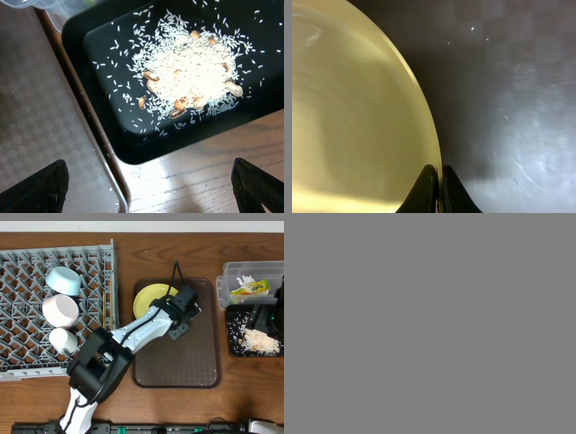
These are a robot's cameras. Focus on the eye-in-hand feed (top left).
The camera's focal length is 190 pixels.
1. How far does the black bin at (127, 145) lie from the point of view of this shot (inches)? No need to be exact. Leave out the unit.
11
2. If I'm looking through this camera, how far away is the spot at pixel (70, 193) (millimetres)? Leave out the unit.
295
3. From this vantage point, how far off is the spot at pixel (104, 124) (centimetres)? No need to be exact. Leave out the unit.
24
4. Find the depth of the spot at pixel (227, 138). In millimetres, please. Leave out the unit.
266
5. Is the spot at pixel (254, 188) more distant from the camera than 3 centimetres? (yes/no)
yes
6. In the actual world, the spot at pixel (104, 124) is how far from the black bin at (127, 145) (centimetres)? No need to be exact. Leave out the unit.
5
